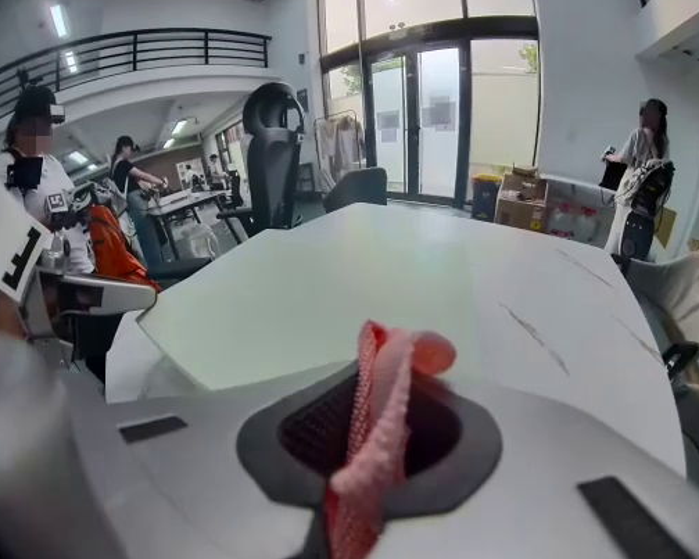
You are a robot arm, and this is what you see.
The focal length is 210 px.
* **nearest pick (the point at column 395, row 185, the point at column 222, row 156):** The point at column 395, row 185.
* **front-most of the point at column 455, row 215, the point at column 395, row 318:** The point at column 395, row 318.
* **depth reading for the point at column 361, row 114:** 2.90 meters.
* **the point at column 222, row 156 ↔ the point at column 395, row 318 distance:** 6.44 meters.
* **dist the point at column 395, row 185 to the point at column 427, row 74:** 1.81 meters.
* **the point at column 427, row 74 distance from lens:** 2.01 meters.
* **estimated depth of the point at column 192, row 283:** 0.35 meters.
